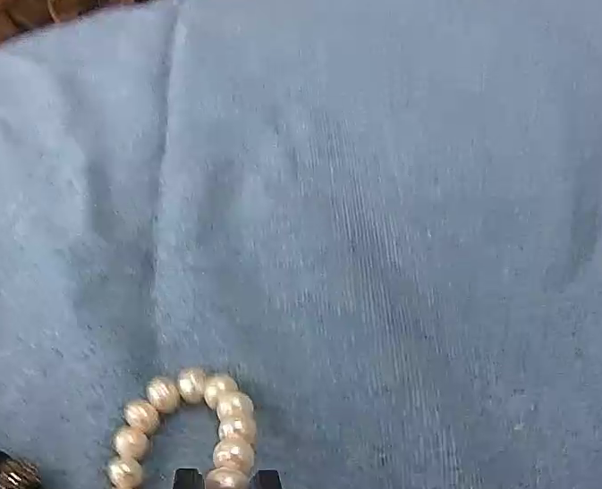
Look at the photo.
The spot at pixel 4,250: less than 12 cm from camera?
no
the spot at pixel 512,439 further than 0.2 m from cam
no
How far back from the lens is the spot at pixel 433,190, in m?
approximately 0.193 m
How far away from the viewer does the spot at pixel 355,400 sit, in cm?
approximately 14.5 cm
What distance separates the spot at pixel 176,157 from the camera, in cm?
approximately 22.3 cm
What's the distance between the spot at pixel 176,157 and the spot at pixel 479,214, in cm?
approximately 12.1 cm
